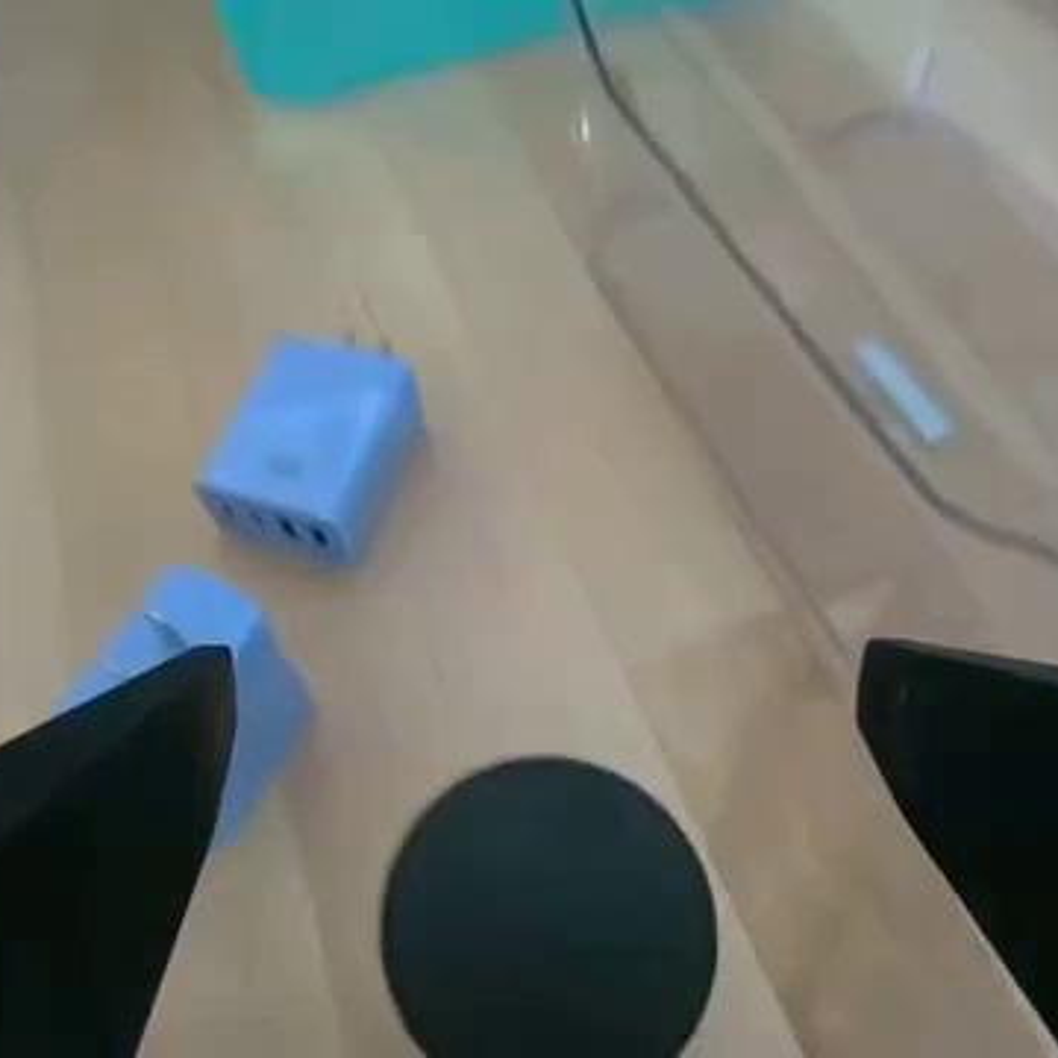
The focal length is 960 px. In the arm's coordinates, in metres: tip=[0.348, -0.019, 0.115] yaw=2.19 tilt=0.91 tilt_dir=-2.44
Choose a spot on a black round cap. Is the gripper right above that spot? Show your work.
Black round cap: pixel (548, 906)
Going straight down, the gripper lands at: (566, 775)
Offset right in the picture ≈ -0.004 m
Offset up in the picture ≈ -0.018 m
Picture right, in the arm's axes = (cos(yaw), sin(yaw)) = (cos(2.19), sin(2.19)) = (-0.580, 0.814)
Picture up, in the arm's axes = (-sin(yaw), cos(yaw)) = (-0.814, -0.580)
Move = offset right * picture right + offset up * picture up = -0.004 * (-0.580, 0.814) + (-0.018) * (-0.814, -0.580) = (0.017, 0.007) m
Target = tip + move = (0.348, -0.019) + (0.017, 0.007) = (0.365, -0.012) m
Length of the move = sqrt(0.017^2 + 0.007^2) = 0.018 m
Lined up (within 0.02 m)? 0.018 < 0.02, so yes
